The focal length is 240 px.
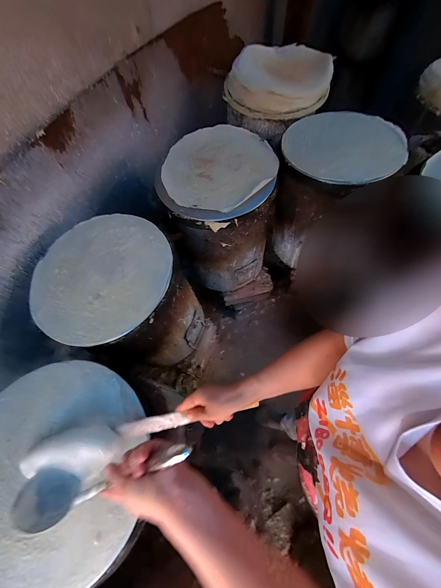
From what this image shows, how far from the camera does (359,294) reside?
43.21 inches

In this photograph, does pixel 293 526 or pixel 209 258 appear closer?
pixel 209 258

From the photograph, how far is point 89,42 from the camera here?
80.5cm

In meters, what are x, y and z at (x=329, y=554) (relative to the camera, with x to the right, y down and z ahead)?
(0.108, 0.257, 0.239)

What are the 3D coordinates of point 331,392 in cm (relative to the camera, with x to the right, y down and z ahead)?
(13.7, 12.2, 29.9)

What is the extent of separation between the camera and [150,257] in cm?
62.3

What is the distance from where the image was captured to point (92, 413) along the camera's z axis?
46.6 centimetres

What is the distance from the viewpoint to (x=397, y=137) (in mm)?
749

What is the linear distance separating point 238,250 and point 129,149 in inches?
26.00

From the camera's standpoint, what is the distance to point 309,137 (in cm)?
81.8

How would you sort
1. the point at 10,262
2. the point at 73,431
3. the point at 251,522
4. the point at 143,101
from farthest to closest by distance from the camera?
the point at 143,101, the point at 251,522, the point at 10,262, the point at 73,431

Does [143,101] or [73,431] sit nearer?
[73,431]

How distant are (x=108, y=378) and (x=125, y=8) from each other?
1172mm

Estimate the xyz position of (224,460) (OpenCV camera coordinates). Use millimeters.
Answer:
(21, 802, 1166)

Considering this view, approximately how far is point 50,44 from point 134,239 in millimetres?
620

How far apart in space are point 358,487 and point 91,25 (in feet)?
4.431

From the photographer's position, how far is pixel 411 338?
0.220 metres

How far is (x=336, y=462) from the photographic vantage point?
25.2cm

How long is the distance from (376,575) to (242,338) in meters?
1.211

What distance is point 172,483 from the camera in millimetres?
280

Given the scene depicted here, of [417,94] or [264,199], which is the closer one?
[264,199]

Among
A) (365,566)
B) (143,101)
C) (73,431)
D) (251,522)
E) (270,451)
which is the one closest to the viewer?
(365,566)

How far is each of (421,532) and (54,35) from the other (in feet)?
3.995
